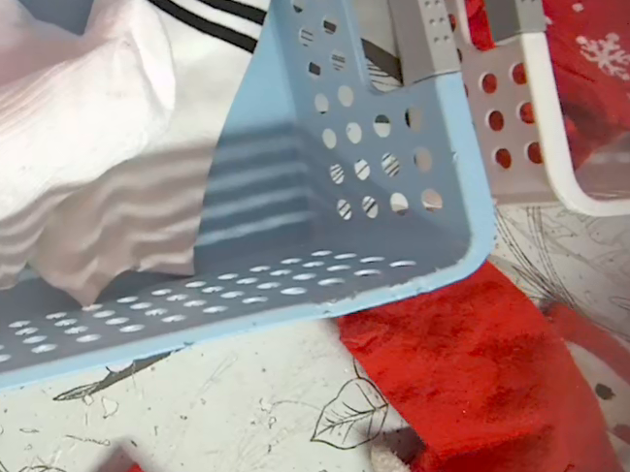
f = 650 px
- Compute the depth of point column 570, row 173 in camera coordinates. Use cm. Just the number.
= 29.1
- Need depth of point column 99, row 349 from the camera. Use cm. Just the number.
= 19.1
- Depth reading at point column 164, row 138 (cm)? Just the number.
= 28.4
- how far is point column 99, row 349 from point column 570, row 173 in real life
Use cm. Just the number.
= 18.6
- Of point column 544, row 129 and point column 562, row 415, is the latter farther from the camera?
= Yes.
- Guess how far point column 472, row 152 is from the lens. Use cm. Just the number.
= 26.9
